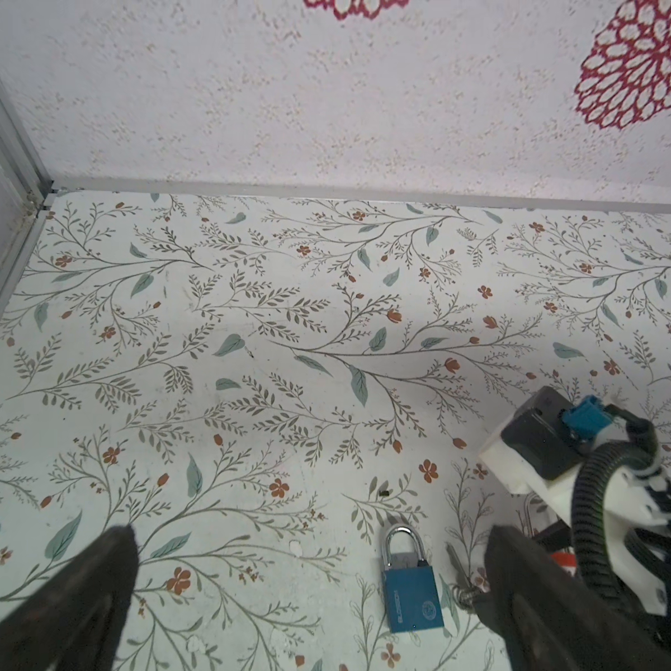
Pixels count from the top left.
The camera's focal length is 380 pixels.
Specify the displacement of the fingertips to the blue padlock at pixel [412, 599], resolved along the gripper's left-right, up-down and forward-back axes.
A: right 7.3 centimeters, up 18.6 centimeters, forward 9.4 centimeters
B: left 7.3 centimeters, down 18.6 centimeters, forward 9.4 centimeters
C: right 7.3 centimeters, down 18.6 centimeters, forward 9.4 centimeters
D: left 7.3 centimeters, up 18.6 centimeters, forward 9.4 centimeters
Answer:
C
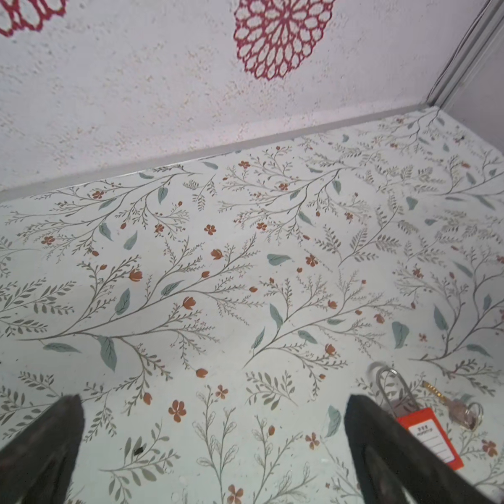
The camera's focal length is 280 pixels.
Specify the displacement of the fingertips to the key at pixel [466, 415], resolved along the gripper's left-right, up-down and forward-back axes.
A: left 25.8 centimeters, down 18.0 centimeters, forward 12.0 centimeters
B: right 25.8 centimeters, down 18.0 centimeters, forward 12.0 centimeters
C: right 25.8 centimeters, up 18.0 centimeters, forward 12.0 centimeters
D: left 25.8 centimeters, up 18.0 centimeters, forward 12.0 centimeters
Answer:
B
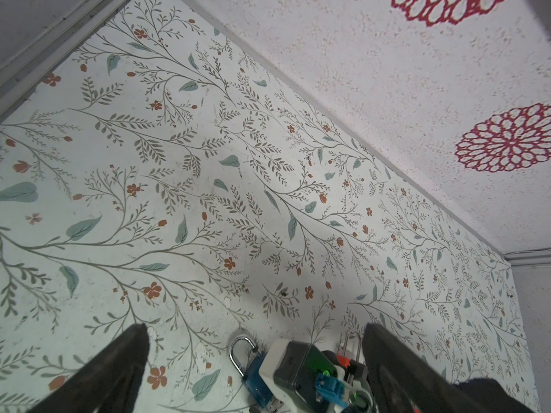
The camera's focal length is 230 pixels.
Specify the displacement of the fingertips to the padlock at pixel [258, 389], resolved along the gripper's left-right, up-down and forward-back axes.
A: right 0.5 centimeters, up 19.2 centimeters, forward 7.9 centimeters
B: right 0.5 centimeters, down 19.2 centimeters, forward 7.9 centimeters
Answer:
B
